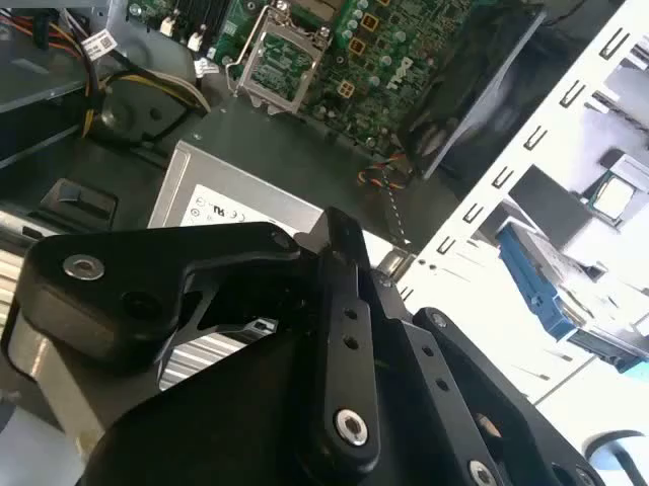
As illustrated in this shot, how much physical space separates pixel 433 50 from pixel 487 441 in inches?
11.77

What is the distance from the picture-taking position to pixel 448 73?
252 millimetres

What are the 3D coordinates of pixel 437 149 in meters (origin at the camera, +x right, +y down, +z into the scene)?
(0.059, -0.048, 0.207)

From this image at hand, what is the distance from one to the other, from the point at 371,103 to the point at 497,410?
28.4 cm

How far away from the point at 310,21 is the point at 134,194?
0.686 ft

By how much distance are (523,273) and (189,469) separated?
314 mm

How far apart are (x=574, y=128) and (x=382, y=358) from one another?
1.122ft

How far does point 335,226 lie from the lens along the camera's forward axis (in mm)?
135

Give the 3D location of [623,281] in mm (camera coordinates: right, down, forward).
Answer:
(330, 44, 437)

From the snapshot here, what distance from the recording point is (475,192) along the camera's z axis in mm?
197

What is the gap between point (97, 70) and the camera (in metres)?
0.311

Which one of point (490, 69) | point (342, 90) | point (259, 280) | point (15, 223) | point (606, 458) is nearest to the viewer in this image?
point (259, 280)

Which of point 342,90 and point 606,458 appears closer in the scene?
point 342,90

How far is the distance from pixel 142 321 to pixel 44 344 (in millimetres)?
18

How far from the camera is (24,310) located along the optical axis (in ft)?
0.221

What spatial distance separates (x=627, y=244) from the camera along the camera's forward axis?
16.19 inches

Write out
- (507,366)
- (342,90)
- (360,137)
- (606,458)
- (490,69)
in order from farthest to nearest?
1. (606,458)
2. (507,366)
3. (360,137)
4. (342,90)
5. (490,69)

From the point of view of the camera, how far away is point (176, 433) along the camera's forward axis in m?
0.057

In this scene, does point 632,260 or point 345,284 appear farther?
point 632,260

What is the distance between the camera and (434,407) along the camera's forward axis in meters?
0.072

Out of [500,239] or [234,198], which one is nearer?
[234,198]

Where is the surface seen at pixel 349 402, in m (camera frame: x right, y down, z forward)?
(0.004, 0.026, 0.066)

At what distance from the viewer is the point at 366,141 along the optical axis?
34.5 centimetres
